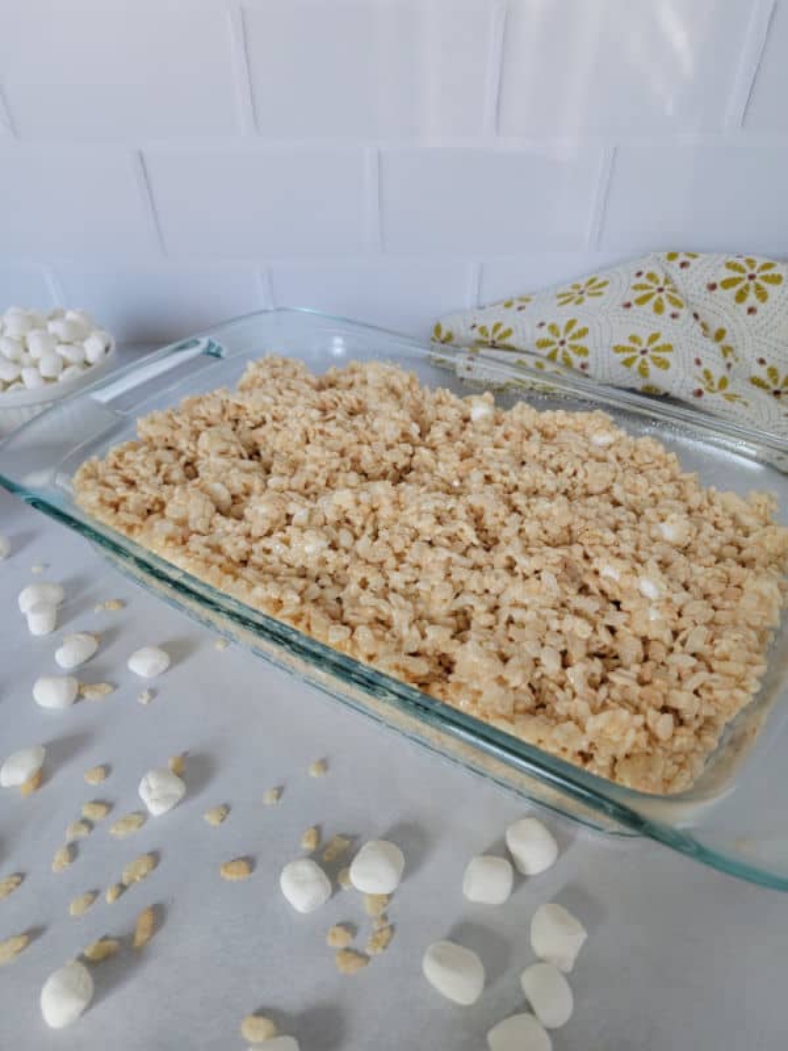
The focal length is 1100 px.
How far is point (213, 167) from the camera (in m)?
0.331
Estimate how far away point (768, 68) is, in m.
0.303
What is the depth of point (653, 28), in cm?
29.9
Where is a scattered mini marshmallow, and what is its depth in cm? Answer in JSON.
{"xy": [557, 936], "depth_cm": 22.2}
